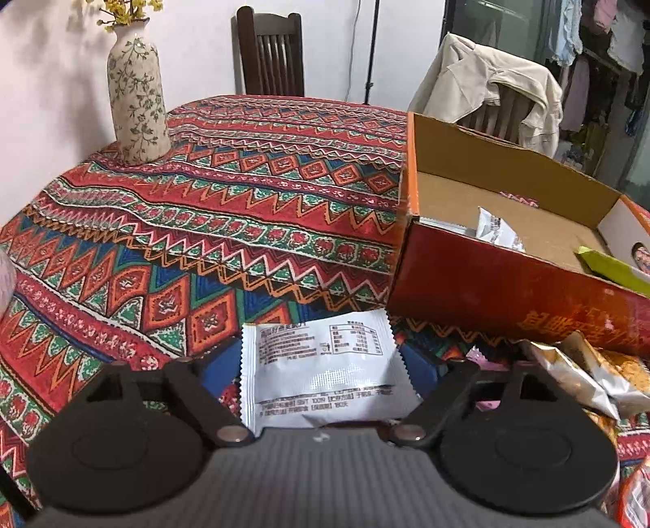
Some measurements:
How far are the point at column 373, row 150 and the point at column 215, row 199 from each other? Give it in mm. Number only.
216

For this image, determine the depth of the point at column 373, row 150. Give it in mm. Number only.
371

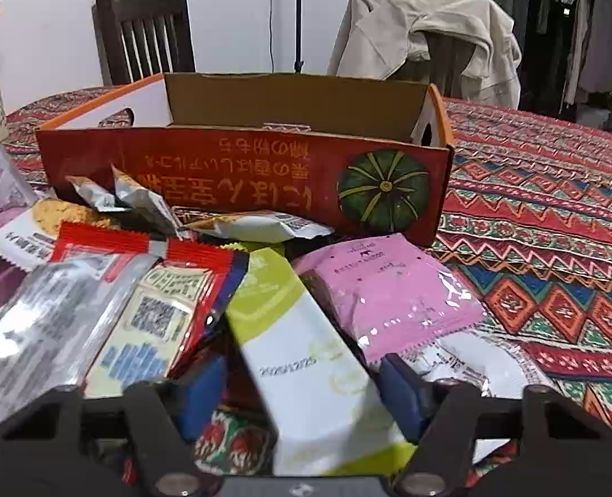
How far are the point at column 310, row 427 and the point at column 45, row 495 from each other? Give it in mm. Number only.
102

For this image, determine the depth of the point at column 281, row 414. Give it in mm. Number only.
137

